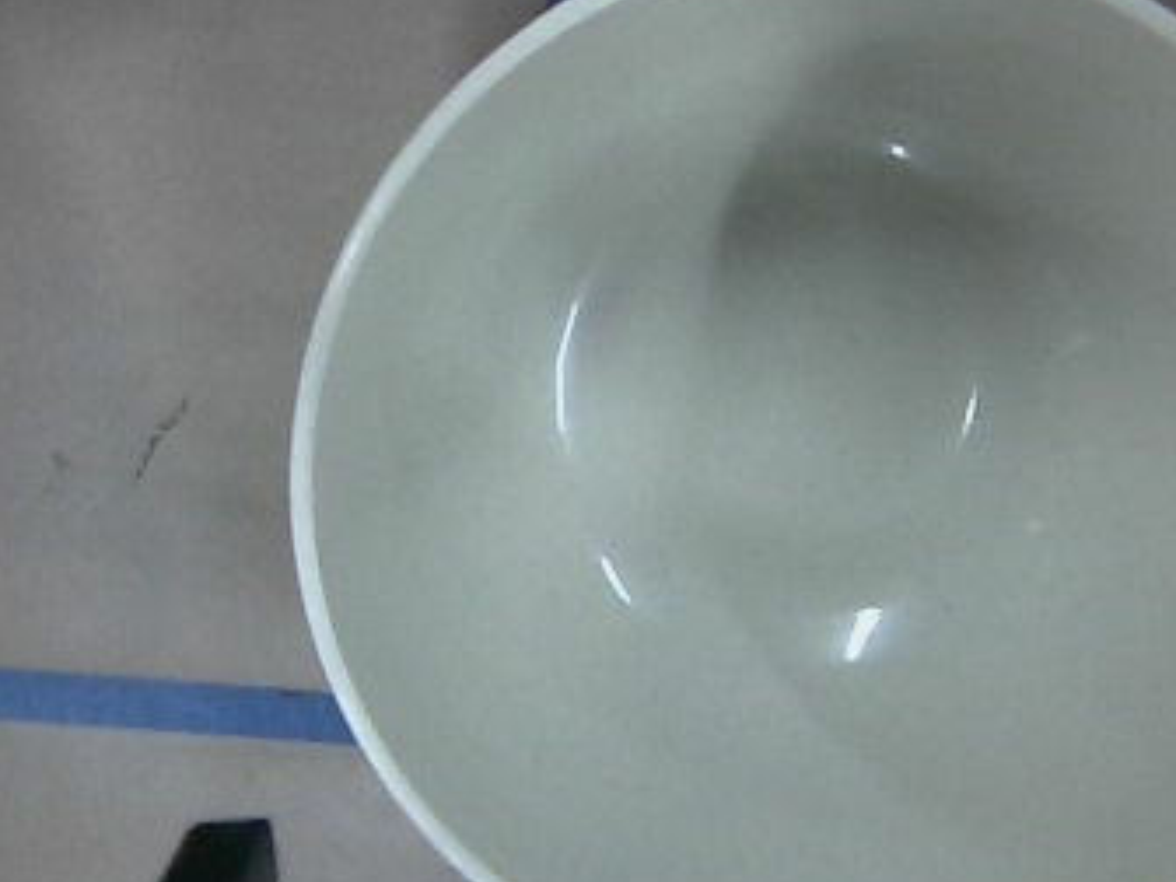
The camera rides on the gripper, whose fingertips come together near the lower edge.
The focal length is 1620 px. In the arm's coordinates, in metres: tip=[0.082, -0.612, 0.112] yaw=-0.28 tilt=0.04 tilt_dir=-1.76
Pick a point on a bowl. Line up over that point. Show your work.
Bowl: at (852, 467)
Going straight down, the gripper lands at: (709, 495)
Error right in the picture ~ 0.025 m
Error up in the picture ~ 0.005 m
Picture right, in the arm's axes = (cos(yaw), sin(yaw)) = (cos(-0.28), sin(-0.28)) = (0.961, -0.276)
Picture up, in the arm's axes = (-sin(yaw), cos(yaw)) = (0.276, 0.961)
Move = error right * picture right + error up * picture up = 0.025 * (0.961, -0.276) + 0.005 * (0.276, 0.961) = (0.025, -0.002) m
Goal = tip + move = (0.082, -0.612) + (0.025, -0.002) = (0.107, -0.614) m
Length of the move = sqrt(0.025**2 + (-0.002)**2) = 0.025 m
Lined up already (within 0.02 m)? 0.025 >= 0.02, so no
